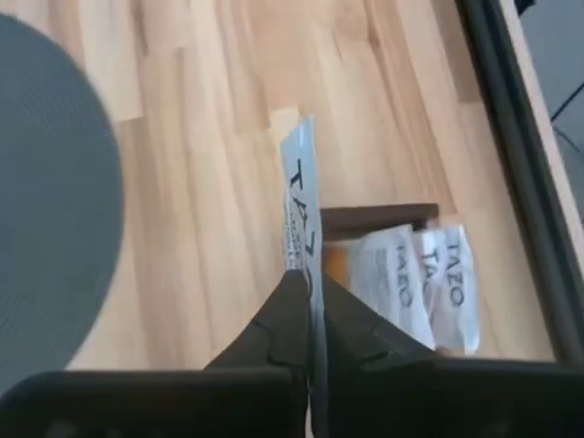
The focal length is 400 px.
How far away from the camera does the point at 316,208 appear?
9.3cm

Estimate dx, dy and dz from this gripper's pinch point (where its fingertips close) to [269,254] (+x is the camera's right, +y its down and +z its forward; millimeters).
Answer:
(-20, 7, 177)

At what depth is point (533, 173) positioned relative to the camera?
27.7 cm

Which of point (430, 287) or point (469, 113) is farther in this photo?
point (469, 113)

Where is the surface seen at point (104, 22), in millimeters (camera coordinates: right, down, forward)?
(-156, -163, 315)

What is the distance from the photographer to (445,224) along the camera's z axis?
0.286 meters

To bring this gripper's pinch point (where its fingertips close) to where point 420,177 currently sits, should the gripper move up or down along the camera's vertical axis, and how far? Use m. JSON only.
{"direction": "up", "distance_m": 0.049}

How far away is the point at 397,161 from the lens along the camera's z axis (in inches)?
11.56

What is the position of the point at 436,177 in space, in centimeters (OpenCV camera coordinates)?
(10.3, -3.0, 29.1)

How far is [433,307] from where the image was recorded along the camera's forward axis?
0.688ft

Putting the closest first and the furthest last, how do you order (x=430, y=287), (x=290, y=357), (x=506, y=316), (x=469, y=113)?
(x=290, y=357), (x=430, y=287), (x=506, y=316), (x=469, y=113)

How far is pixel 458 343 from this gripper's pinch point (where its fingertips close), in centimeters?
13.2

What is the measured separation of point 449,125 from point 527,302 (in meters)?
0.134

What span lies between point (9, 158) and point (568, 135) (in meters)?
1.294

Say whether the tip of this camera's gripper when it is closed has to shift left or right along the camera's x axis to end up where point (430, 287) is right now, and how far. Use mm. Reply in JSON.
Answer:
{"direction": "right", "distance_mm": 69}

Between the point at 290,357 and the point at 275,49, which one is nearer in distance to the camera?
the point at 290,357

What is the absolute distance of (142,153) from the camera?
299 mm

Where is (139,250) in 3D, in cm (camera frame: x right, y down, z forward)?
(-11.5, 2.3, 28.9)

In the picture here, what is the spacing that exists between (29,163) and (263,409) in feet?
1.116

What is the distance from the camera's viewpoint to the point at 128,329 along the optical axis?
11.08 inches

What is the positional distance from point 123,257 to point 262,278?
0.106 metres

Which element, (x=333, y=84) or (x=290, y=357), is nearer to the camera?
(x=290, y=357)

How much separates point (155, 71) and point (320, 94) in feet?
0.437

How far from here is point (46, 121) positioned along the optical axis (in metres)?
0.303

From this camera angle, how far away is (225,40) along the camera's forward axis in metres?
0.310

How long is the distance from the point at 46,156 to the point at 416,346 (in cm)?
32.4

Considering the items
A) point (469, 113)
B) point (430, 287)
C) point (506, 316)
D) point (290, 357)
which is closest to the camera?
point (290, 357)
